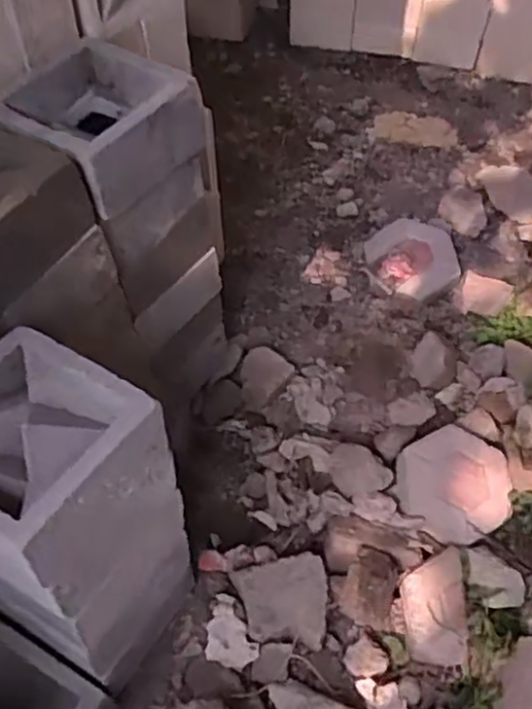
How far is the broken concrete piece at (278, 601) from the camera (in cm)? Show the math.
Opposite edges: (229, 576), (327, 576)
Actual size ≈ 15.9 cm
Size in the image = 327 - 229 = 98 px
Focal length ≈ 690 px
Distance from the camera = focal length × actual size / size in the image = 690 × 15.9 / 98 = 111.9 cm
